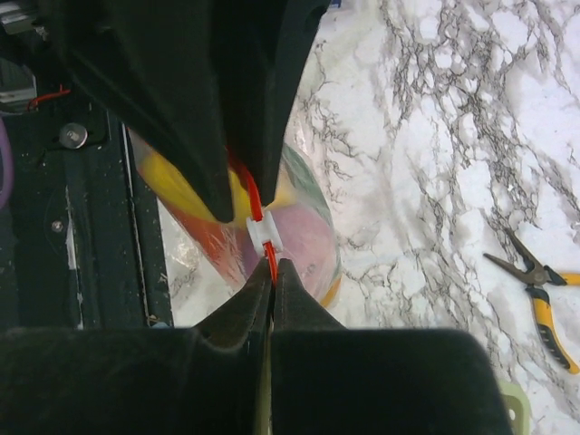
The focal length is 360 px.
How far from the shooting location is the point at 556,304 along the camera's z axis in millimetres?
391

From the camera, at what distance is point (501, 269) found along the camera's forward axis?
39.4 centimetres

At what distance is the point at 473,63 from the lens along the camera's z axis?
429 millimetres

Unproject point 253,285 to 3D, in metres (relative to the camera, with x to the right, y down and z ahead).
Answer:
(-0.012, 0.020, 0.110)

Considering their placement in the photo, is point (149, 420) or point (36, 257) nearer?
point (149, 420)

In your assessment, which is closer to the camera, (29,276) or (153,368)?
(153,368)

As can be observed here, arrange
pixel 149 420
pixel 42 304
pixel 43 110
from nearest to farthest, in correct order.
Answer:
pixel 149 420 < pixel 42 304 < pixel 43 110

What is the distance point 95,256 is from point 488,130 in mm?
469

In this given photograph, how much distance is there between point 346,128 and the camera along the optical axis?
41.1 centimetres

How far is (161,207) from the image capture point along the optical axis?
0.39 metres

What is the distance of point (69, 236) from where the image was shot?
1.246ft

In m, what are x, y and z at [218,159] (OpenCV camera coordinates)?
(-0.024, -0.020, 0.115)

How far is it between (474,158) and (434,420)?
1.446 feet

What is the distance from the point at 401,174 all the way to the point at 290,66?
1.064 feet

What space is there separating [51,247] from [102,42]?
350mm

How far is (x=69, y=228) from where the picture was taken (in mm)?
381

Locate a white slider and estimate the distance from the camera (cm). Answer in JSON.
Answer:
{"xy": [263, 231], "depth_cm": 12.5}

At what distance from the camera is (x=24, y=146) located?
390mm
